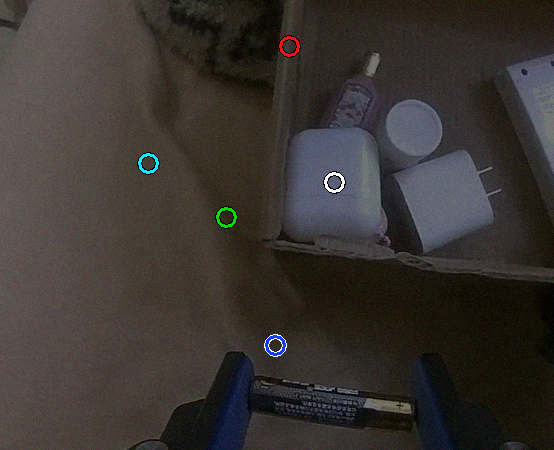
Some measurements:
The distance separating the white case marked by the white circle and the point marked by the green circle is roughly 5.9 centimeters.
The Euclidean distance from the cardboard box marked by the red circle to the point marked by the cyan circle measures 12.2 centimeters.
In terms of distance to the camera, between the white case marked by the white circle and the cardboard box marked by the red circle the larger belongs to the white case.
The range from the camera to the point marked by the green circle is 22.8 centimeters.
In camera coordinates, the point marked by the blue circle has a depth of 20.8 centimeters.
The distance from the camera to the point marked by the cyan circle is 23.8 centimeters.
